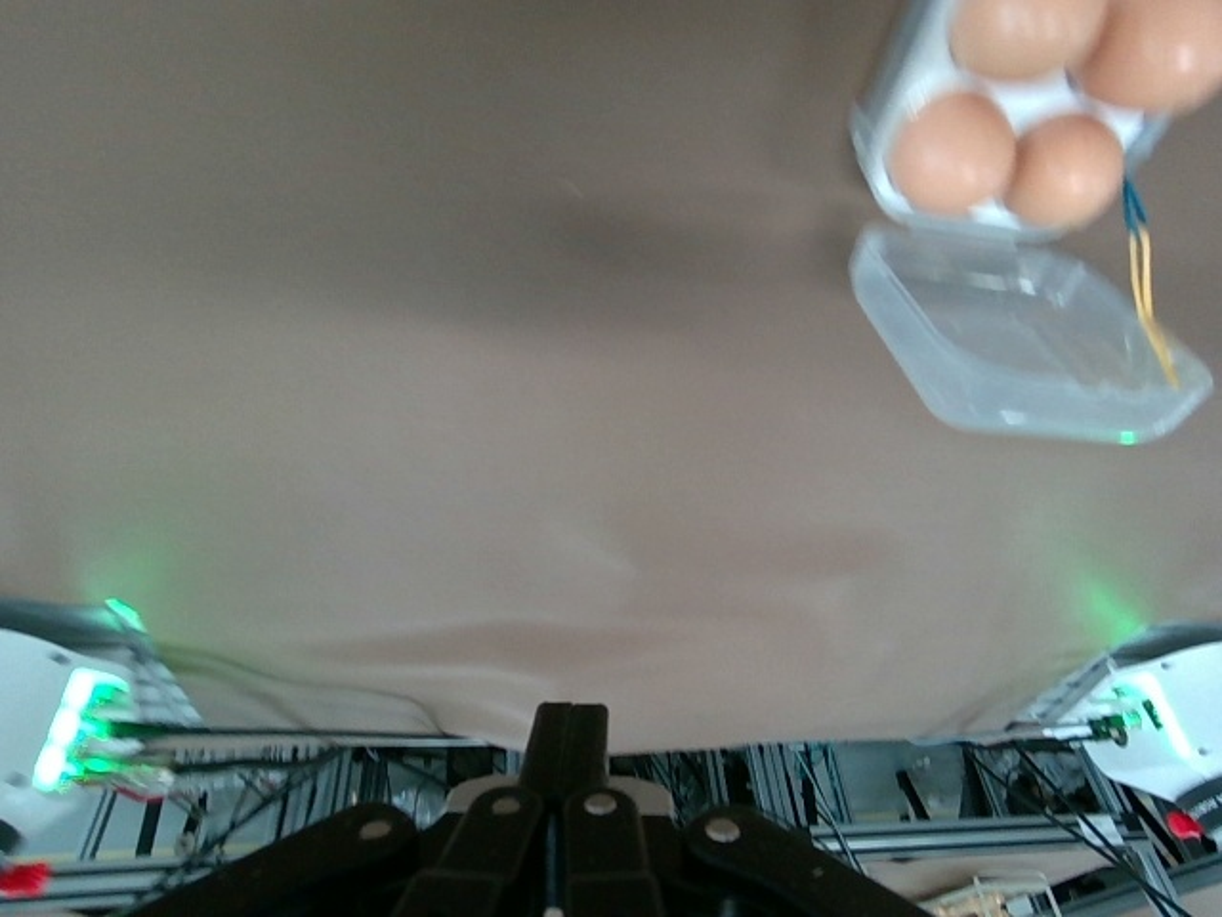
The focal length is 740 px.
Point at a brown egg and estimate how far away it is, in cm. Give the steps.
Position in the image: (1072, 157)
Edges: (1018, 159), (1120, 184)
Span in the image = sqrt((1120 - 1018)^2 + (184 - 159)^2) = 105 px
Real span: about 3.9 cm
Distance = focal length * real span / span in the image = 740 * 3.9 / 105 = 27.5 cm
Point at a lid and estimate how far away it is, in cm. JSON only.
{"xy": [1012, 339], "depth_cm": 27.2}
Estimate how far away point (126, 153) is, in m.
0.276
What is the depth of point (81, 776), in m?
0.543
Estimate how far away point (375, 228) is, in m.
0.310
